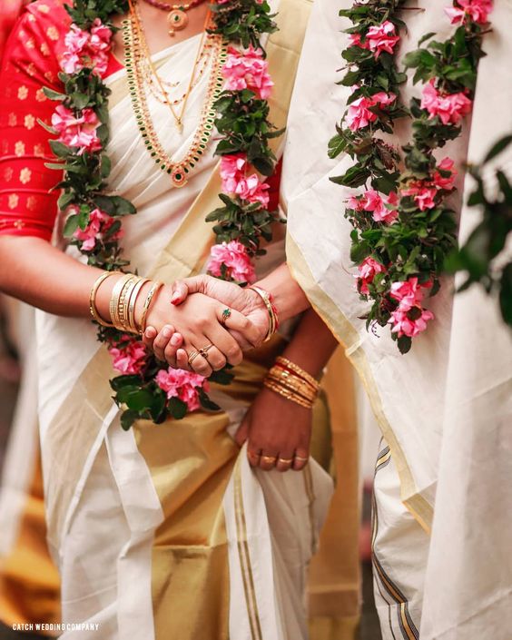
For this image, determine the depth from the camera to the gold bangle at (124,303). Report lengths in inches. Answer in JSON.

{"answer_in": 59.4}

